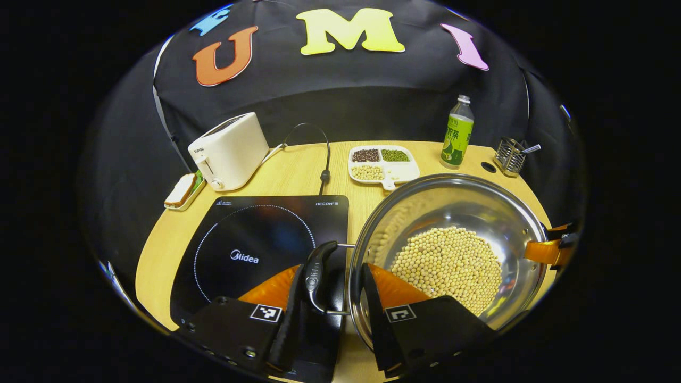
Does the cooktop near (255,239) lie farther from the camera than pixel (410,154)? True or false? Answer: False.
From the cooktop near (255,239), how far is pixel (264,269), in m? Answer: 0.052 metres.
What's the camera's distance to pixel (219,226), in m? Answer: 0.219 metres.
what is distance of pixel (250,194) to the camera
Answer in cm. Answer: 34.9 centimetres.
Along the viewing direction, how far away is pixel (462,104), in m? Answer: 0.239 metres.
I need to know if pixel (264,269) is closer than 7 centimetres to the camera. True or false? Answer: False.
